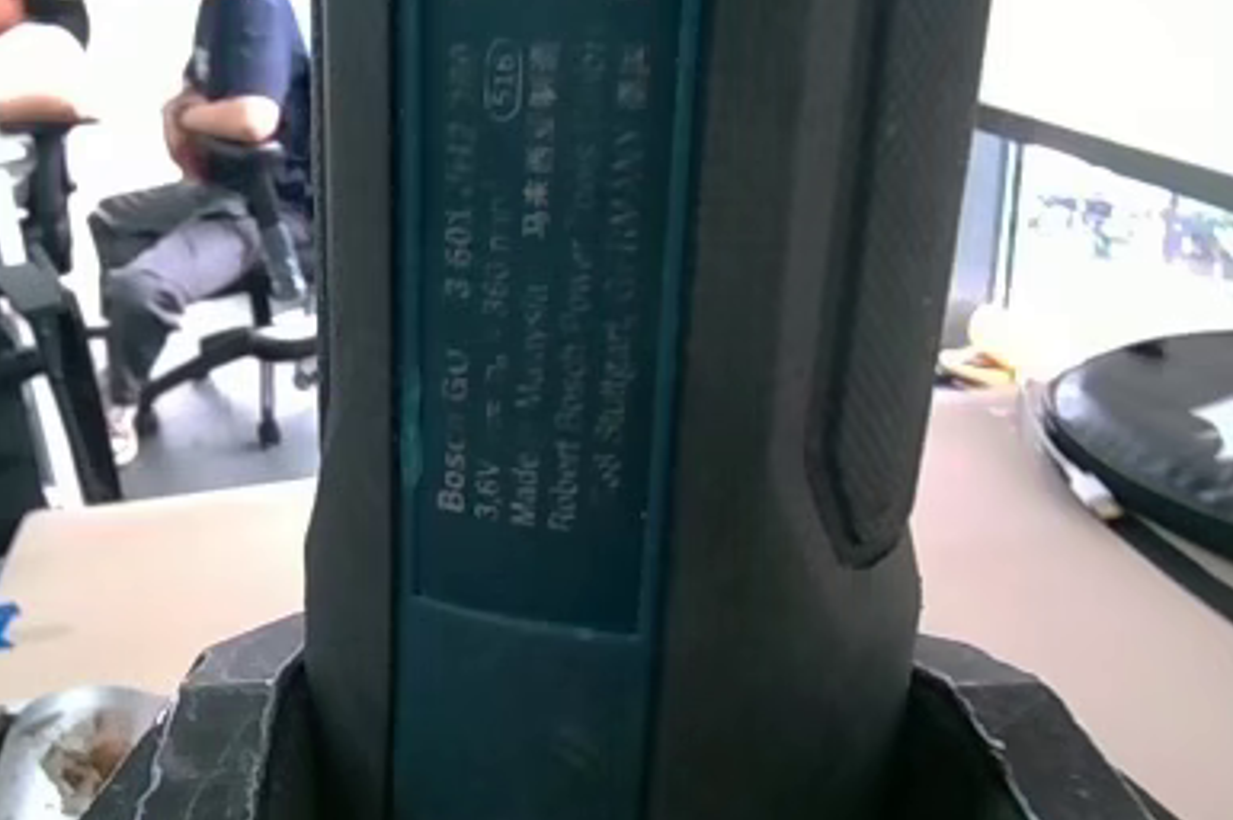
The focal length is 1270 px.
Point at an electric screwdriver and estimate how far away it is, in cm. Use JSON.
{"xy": [670, 24], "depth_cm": 5.8}
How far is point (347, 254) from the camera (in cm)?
6.6
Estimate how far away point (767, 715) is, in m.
0.068
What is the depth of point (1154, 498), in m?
0.589
